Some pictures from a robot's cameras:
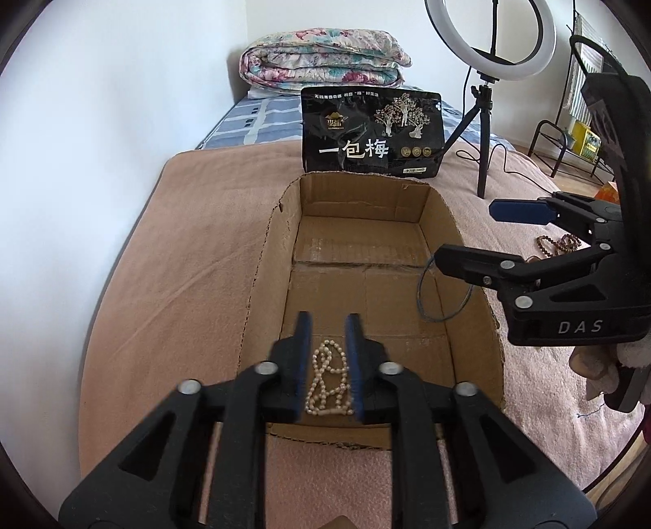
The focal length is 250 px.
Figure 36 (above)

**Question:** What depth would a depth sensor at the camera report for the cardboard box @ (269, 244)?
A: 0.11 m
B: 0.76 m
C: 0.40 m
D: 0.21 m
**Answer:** D

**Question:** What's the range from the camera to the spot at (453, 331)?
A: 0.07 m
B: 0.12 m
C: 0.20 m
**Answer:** C

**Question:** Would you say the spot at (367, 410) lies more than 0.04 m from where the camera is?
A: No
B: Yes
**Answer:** B

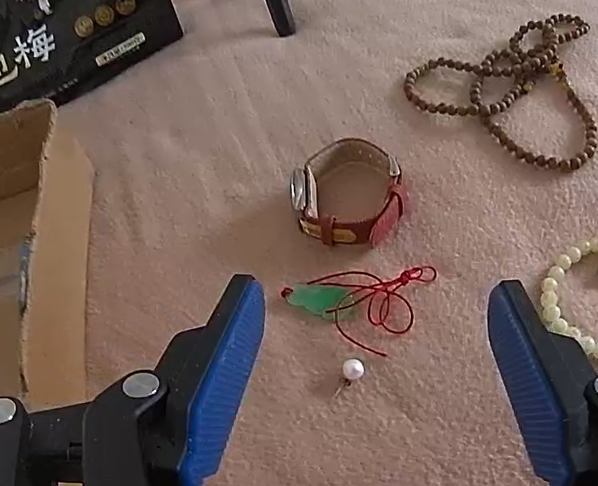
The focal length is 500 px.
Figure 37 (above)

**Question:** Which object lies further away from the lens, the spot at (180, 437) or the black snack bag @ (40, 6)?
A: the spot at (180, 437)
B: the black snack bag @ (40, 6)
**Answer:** B

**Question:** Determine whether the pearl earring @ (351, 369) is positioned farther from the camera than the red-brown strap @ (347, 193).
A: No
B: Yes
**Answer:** A

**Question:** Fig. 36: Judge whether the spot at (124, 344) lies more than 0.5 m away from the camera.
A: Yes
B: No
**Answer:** B

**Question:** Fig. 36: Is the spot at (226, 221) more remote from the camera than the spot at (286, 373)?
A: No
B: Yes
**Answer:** B

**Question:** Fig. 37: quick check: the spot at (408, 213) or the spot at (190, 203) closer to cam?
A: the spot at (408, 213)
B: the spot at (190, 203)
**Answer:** A

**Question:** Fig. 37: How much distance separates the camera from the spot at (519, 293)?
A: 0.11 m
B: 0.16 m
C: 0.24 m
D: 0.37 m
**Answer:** A

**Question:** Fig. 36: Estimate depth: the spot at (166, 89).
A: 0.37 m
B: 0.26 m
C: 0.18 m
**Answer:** A

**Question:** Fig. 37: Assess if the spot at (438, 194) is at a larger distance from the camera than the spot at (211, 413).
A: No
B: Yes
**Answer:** B

